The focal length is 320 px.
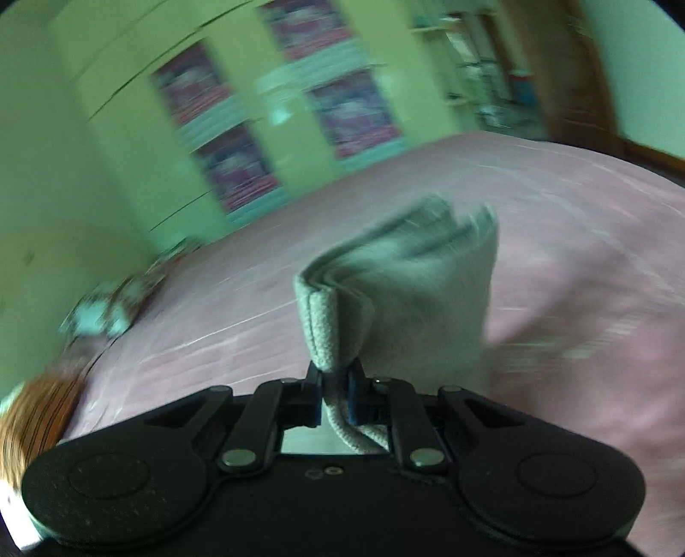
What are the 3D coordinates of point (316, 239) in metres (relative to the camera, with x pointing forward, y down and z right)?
(0.768, -0.121, -0.050)

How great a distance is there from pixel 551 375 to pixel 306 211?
941 millimetres

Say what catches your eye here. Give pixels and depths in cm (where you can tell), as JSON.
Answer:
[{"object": "pants", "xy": [334, 325]}, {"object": "cloth", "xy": [419, 291]}, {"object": "wooden door", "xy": [569, 85], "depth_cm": 150.3}]

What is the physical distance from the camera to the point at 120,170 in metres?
1.66

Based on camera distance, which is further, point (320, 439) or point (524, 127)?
point (524, 127)

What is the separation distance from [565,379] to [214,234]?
80.11 inches

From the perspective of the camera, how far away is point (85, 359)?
2.659 ft

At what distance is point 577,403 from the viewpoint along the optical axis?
0.19 meters

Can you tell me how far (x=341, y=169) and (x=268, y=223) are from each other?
32.34 inches

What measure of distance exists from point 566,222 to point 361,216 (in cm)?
47.8

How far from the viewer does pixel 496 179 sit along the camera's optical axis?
581 mm

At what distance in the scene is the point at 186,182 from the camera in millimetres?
1757

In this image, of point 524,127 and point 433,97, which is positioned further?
point 524,127

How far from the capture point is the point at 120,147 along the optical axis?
5.175ft

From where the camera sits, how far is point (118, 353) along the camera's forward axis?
77.5 centimetres

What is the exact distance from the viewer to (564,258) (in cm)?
31.8

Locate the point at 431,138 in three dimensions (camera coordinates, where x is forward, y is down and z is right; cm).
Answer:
(170.0, -90.7, 56.9)

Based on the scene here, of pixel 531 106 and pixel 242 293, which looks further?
pixel 531 106
